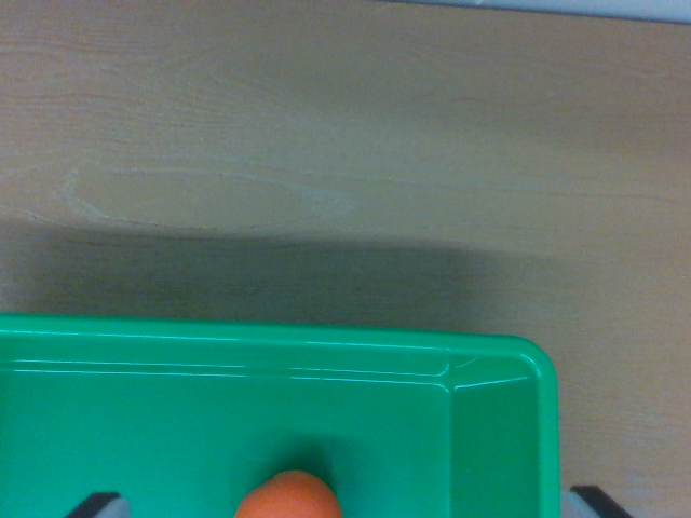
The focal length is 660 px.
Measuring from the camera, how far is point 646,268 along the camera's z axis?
0.519 meters

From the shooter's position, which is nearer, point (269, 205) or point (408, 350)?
point (408, 350)

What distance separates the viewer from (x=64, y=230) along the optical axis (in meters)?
0.488

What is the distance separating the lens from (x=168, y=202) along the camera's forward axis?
496 millimetres

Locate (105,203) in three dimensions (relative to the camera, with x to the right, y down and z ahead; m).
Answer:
(-0.182, -0.047, 0.493)

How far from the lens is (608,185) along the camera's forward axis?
0.527 meters

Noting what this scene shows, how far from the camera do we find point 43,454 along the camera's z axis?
0.463m

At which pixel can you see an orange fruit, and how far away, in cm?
[287,496], 40.7 cm

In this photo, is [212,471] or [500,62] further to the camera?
[500,62]

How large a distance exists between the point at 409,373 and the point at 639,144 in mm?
263

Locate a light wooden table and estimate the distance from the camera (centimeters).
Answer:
(346,140), 51.3 centimeters

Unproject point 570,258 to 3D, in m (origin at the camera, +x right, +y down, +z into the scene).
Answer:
(0.171, -0.006, 0.515)

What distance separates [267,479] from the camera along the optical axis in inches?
18.65

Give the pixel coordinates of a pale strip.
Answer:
(561,7)

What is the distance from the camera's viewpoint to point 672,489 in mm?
498

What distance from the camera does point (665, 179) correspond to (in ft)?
1.743

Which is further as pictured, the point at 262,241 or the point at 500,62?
the point at 500,62

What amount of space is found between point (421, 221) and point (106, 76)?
265 millimetres

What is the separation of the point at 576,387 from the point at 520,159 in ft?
0.596

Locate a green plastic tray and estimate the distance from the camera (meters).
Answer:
(491, 432), 0.423 meters

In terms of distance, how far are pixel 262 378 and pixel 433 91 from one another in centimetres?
26.0
